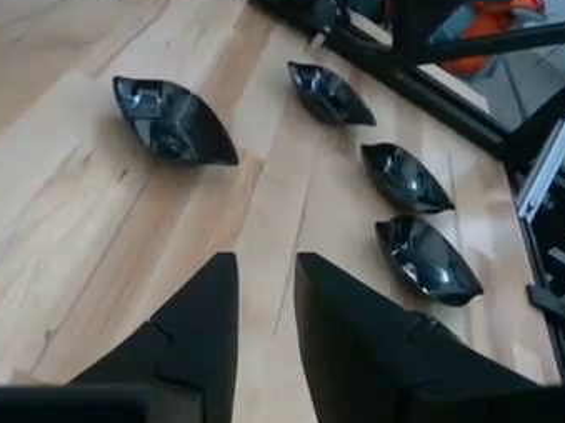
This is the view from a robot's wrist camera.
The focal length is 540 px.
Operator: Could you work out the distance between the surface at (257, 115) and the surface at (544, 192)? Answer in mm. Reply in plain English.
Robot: Around 400 millimetres, point to point.
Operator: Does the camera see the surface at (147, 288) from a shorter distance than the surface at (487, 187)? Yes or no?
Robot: yes
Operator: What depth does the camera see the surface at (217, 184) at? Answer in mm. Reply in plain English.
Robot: I'd estimate 416 millimetres.
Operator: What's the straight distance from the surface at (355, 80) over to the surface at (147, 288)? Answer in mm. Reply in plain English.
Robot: Somewhere around 452 millimetres.
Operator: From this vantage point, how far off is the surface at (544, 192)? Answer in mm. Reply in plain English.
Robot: Roughly 703 millimetres.
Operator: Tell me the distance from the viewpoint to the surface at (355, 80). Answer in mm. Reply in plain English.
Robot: The camera is 682 millimetres from the surface at (355, 80).
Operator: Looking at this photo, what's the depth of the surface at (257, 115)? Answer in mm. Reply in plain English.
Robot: Roughly 510 millimetres from the viewpoint.
